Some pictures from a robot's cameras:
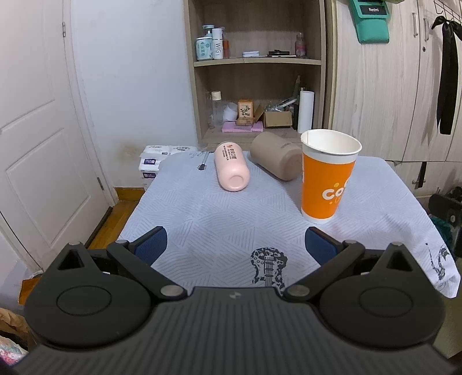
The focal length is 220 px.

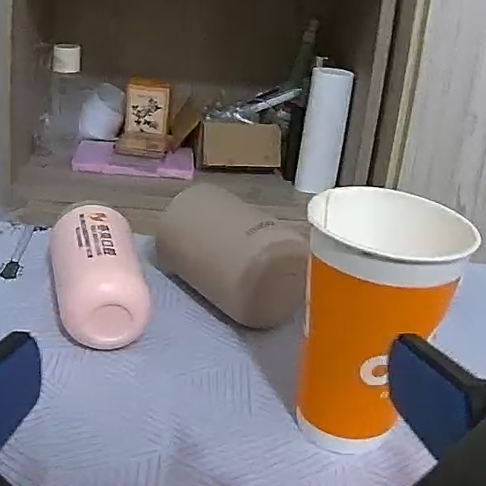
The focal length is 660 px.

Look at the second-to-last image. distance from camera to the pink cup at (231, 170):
39 cm
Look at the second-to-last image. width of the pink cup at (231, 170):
6 cm
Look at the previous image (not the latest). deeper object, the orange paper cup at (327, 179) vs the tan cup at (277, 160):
The tan cup
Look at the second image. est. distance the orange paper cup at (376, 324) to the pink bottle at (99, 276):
18 cm
